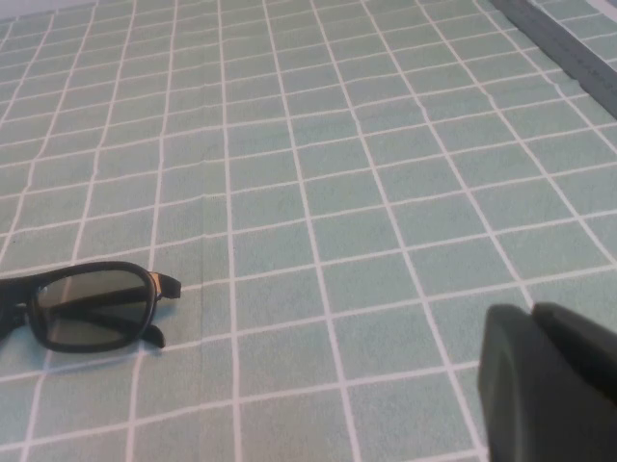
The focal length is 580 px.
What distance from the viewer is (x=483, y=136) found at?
0.423 meters

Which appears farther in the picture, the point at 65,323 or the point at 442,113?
the point at 442,113

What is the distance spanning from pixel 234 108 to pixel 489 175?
0.222 m

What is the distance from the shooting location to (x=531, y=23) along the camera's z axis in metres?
0.544

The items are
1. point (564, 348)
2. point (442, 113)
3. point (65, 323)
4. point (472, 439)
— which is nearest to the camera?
point (564, 348)

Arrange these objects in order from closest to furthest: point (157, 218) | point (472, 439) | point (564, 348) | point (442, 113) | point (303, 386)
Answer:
point (564, 348) → point (472, 439) → point (303, 386) → point (157, 218) → point (442, 113)

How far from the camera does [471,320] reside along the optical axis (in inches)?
11.94

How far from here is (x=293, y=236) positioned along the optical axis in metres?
0.368

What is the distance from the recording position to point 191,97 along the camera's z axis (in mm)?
518

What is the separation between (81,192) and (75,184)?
13 mm

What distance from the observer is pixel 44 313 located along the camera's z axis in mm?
340

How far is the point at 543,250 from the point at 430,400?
0.393ft

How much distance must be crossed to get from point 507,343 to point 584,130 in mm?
372

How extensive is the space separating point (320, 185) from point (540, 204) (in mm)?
141

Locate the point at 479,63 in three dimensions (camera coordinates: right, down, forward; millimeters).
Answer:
(147, -154, 502)

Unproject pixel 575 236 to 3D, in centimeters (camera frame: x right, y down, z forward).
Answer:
(15.4, -0.4, 33.9)

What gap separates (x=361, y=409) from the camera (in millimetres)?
274

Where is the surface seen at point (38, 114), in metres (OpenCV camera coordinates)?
(-0.241, -0.116, 0.529)

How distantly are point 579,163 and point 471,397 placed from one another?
0.650ft

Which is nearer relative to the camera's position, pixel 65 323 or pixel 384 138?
pixel 65 323

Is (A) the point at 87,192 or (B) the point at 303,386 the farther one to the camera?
(A) the point at 87,192

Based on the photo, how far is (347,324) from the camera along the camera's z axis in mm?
311

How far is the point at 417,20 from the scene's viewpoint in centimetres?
57.8
